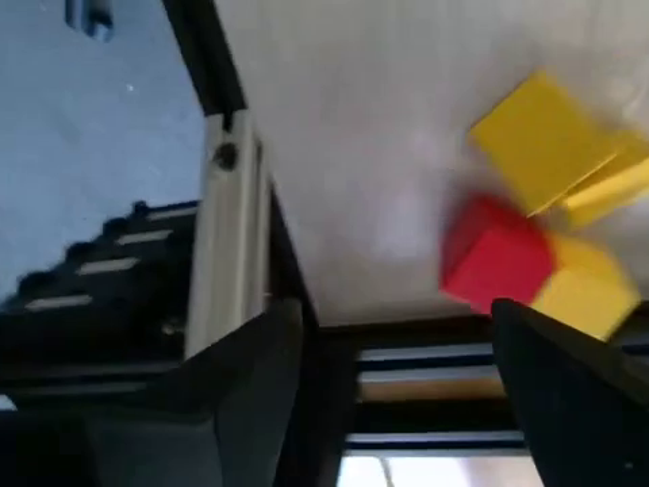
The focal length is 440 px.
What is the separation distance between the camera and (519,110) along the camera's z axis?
0.478 ft

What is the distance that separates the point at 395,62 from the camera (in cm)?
15.4

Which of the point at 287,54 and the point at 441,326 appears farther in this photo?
the point at 441,326

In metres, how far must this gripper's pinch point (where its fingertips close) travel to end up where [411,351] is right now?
0.101

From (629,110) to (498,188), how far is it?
0.051 metres

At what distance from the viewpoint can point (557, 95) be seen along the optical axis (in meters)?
0.138

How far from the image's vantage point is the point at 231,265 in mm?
160

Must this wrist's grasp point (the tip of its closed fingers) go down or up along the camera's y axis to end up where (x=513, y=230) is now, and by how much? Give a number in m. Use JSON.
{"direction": "up", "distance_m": 0.023}

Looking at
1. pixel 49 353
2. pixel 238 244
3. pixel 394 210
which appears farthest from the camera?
pixel 49 353

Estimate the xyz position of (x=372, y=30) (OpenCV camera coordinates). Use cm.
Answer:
(1.7, -7.4, 15.1)

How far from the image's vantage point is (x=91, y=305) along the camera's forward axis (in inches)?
10.73

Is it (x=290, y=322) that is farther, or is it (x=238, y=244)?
(x=238, y=244)

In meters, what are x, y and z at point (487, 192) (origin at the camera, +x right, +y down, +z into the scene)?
(0.065, -0.020, 0.169)

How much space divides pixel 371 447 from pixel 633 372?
0.626 ft

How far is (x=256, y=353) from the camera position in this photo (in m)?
0.073

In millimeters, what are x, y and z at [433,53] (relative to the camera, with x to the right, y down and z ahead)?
(38, -66, 150)

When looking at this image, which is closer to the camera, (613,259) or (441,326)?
(613,259)

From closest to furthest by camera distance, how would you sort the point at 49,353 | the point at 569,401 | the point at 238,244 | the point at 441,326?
the point at 569,401, the point at 238,244, the point at 441,326, the point at 49,353

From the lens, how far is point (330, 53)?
0.520ft

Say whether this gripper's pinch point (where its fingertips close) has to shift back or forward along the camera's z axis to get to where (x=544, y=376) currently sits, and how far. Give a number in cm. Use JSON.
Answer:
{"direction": "back", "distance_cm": 2.7}

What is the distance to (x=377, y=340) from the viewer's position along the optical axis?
208 mm

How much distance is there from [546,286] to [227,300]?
116 mm

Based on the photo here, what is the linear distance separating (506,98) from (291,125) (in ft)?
0.268

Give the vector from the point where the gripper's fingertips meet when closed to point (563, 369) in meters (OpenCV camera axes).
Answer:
(0.023, 0.004, -0.034)

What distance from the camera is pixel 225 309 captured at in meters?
0.158

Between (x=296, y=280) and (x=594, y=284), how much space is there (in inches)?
4.98

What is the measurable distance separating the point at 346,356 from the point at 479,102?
5.02 inches
